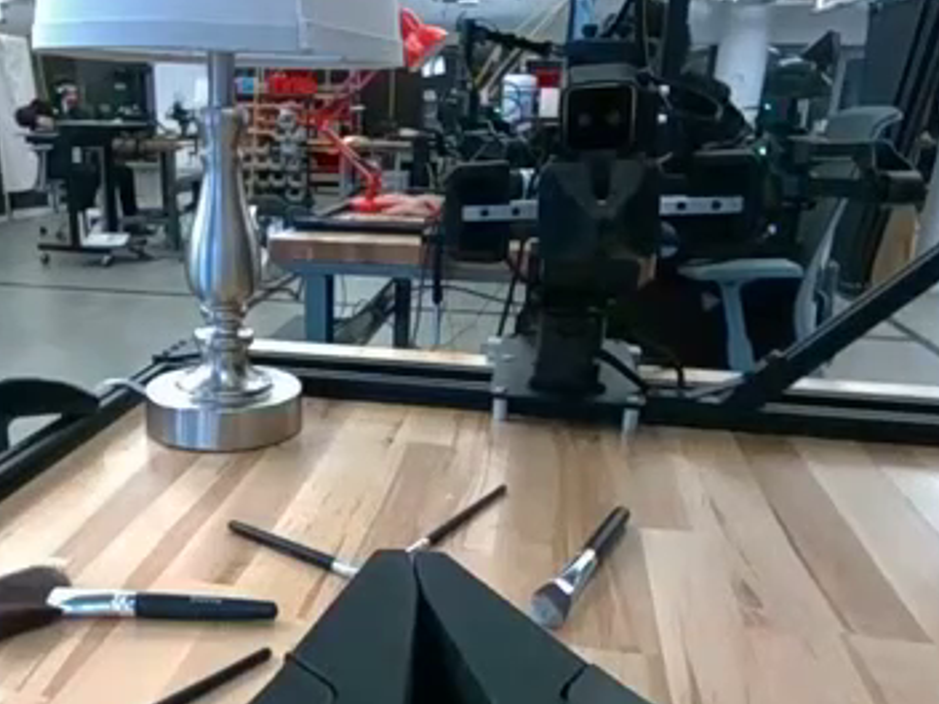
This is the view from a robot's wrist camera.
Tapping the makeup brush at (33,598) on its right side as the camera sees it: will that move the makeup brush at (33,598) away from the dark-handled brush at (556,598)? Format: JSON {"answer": "yes"}
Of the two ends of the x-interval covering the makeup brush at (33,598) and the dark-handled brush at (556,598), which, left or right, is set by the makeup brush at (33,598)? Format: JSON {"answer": "left"}
